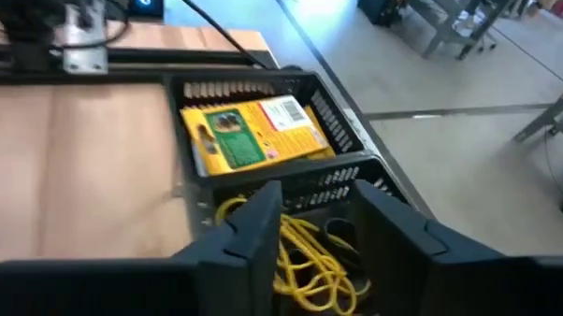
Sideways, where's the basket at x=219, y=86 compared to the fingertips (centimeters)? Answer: Left by 7.9 centimeters
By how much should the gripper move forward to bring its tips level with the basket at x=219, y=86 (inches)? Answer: About 7.3 inches
